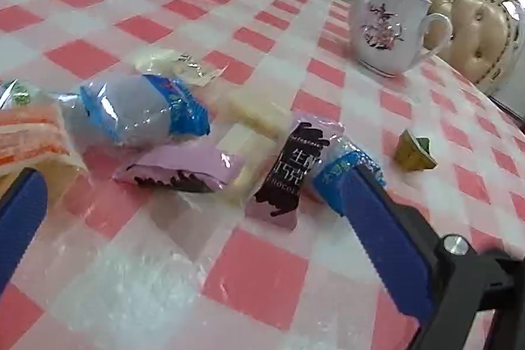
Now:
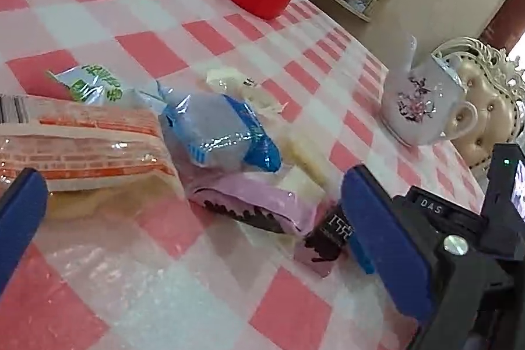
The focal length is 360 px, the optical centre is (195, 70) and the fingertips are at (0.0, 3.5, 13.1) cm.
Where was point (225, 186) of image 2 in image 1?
[149, 158]
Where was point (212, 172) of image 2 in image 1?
[141, 149]
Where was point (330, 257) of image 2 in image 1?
[289, 207]
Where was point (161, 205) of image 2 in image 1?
[86, 189]
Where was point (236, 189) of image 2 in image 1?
[161, 159]
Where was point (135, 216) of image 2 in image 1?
[60, 202]
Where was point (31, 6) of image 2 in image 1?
out of view
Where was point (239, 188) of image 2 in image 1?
[164, 158]
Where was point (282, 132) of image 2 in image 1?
[221, 95]
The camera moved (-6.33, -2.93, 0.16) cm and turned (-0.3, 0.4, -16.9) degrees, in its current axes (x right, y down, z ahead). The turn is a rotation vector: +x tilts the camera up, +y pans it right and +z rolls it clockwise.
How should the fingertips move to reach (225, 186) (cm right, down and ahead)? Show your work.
In image 1: (149, 158)
Lens distortion: small
Corrected for the turn = (149, 158) rotated by (0.3, -0.4, 16.9) degrees = (123, 139)
Parallax in x = 123 - 225 = -102 px
Pixels from centre = 123 - 195 = -72 px
Depth = (focal length * move right - pixels from centre * move ahead) / parallax = (360 * (-6.33) - (-72) * 0.16) / (-102) = (-2278.8 - (-11.52)) / (-102) = -2267.28 / (-102) = 22.2 cm
Right of the camera: about 1.9 cm
Down from the camera: about 7.4 cm
Offset = (right, down, depth) - fingertips = (1.9, 7.4, 22.2) - (0.0, 3.5, 13.1) = (1.9, 3.9, 9.1) cm
Is that point where the fingertips would close? no
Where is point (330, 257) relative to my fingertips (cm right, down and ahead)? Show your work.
In image 1: (289, 207)
Lens distortion: too large to triangulate
Depth: about 21.5 cm
Right of the camera: about 9.4 cm
Down from the camera: about 13.1 cm
Offset = (right, down, depth) - fingertips = (9.4, 13.1, 21.5) - (0.0, 3.5, 13.1) = (9.4, 9.6, 8.4) cm
Is that point where the fingertips would close? no
